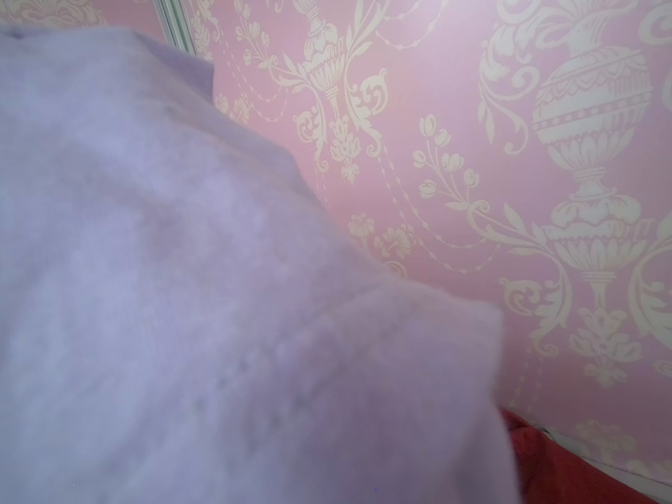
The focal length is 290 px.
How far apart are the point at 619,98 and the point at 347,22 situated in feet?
1.010

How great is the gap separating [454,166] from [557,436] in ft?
1.181

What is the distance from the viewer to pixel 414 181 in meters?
0.405

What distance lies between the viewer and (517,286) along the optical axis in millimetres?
376

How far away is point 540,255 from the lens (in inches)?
13.79

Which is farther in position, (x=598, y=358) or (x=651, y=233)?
(x=598, y=358)

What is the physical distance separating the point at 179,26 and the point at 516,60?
2.083ft

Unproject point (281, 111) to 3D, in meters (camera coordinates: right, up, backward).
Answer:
(-0.099, 0.235, -0.496)

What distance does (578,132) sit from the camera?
0.297m

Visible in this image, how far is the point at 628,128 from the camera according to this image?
0.278 m

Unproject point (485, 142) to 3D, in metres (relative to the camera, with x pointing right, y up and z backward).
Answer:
(0.171, 0.119, -0.342)

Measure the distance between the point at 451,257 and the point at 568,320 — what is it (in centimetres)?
14.0

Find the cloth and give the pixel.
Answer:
[126,285]

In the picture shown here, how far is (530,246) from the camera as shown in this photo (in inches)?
13.88

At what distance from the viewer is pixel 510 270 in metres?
0.374

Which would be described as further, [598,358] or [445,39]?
[598,358]

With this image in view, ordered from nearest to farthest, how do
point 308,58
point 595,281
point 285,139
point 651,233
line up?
point 651,233
point 595,281
point 308,58
point 285,139

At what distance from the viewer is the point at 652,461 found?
1.177 ft
